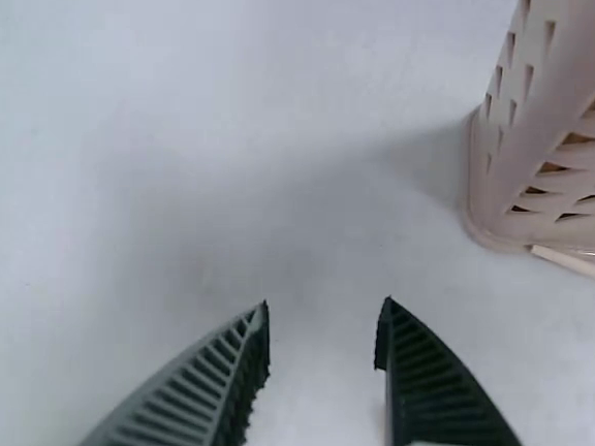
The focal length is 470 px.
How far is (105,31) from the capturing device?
0.255 m

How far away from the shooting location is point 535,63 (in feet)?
0.379

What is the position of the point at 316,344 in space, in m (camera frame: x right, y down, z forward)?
(0.007, 0.048, 0.182)

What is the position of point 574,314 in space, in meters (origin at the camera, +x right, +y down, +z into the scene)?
(0.103, 0.034, 0.174)

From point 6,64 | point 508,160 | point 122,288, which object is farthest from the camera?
point 6,64

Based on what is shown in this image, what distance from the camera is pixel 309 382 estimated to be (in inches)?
7.00

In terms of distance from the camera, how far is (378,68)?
22.3 centimetres

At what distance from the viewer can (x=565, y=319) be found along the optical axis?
0.173 meters

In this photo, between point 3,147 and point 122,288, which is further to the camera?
point 3,147

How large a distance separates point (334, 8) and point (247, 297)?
153 millimetres

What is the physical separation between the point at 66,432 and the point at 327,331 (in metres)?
0.110

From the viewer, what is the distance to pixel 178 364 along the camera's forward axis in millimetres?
102

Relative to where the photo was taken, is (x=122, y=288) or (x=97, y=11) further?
(x=97, y=11)

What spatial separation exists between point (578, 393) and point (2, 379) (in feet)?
0.736

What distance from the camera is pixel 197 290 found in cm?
19.7

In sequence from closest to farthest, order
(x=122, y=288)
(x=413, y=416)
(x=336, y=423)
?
(x=413, y=416) → (x=336, y=423) → (x=122, y=288)

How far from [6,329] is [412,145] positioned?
194mm

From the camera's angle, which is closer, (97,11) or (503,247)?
(503,247)

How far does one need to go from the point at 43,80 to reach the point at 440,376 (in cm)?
24.7

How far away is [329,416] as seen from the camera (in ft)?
0.566

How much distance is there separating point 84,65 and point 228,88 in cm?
8.2

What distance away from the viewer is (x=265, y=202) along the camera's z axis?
0.207m

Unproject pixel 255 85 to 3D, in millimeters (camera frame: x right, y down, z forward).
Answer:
(-21, -68, 229)
